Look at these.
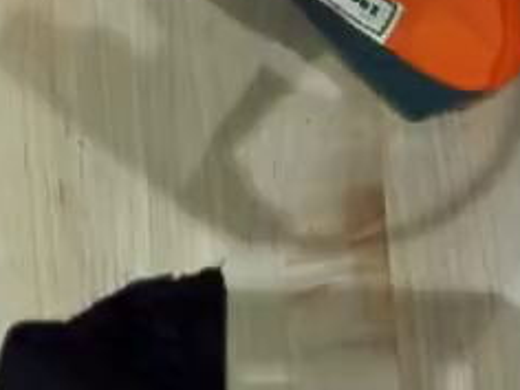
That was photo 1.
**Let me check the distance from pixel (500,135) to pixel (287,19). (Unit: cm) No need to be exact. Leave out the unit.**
11

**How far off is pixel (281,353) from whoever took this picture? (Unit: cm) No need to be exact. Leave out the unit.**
35

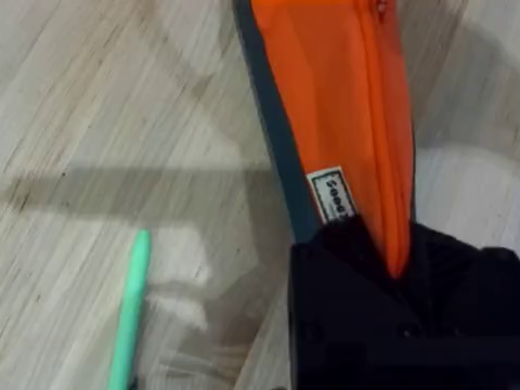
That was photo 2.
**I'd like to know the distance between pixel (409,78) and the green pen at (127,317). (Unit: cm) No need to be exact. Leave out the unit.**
23

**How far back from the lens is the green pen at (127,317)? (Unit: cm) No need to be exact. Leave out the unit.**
22

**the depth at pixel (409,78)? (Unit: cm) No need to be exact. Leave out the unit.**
27

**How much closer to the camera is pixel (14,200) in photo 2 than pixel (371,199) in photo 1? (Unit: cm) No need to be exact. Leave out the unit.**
14

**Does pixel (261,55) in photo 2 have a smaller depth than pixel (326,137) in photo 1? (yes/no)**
Yes

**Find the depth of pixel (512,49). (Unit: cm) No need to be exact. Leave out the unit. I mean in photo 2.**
29

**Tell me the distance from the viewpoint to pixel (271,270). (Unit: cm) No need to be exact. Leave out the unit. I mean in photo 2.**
24

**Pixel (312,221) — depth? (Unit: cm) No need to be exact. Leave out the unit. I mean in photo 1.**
36

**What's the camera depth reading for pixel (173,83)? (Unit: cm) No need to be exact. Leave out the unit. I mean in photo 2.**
24

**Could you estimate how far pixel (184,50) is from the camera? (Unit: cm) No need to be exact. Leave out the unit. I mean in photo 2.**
24

